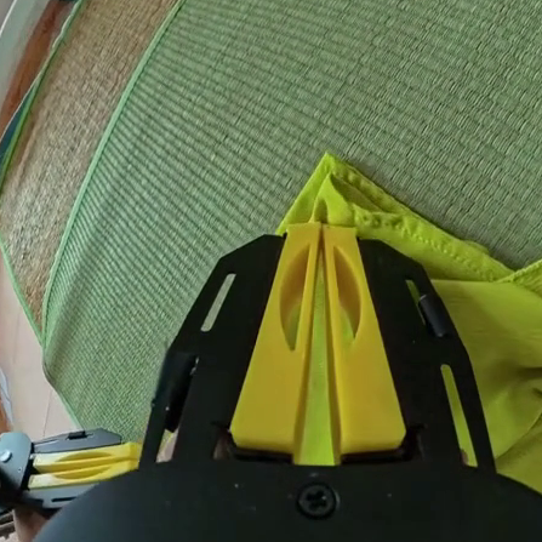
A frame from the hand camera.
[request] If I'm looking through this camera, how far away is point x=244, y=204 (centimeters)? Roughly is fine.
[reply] In this image, the depth of point x=244, y=204 is roughly 33 cm.
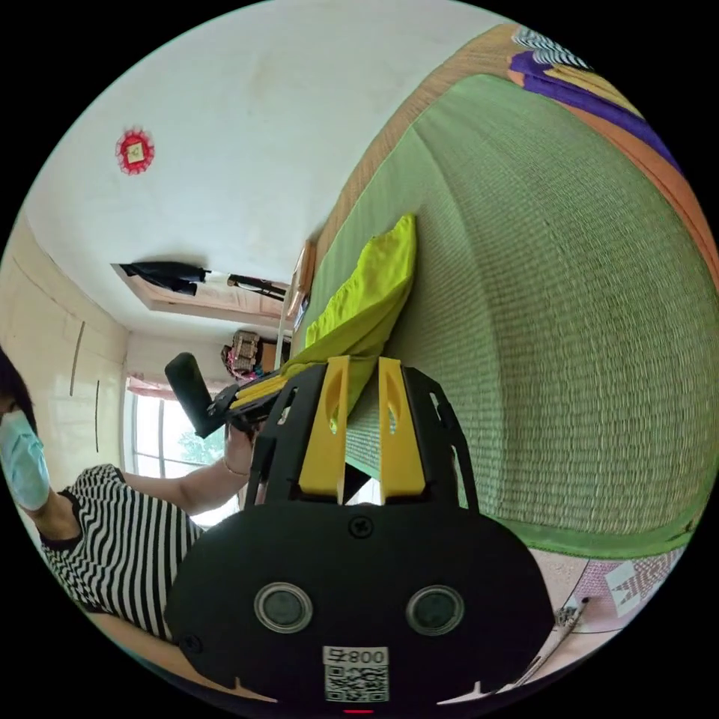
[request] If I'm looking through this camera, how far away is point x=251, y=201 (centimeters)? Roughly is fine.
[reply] In this image, the depth of point x=251, y=201 is roughly 100 cm.
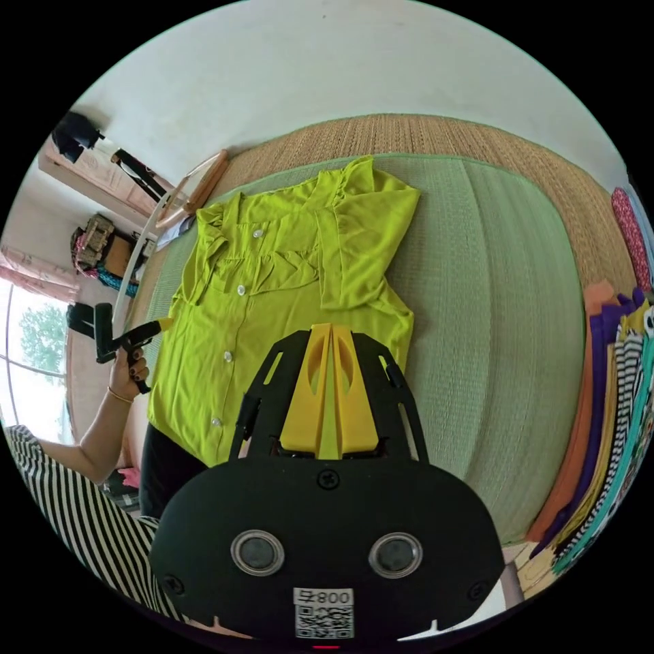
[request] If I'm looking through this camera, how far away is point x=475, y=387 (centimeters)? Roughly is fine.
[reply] In this image, the depth of point x=475, y=387 is roughly 23 cm.
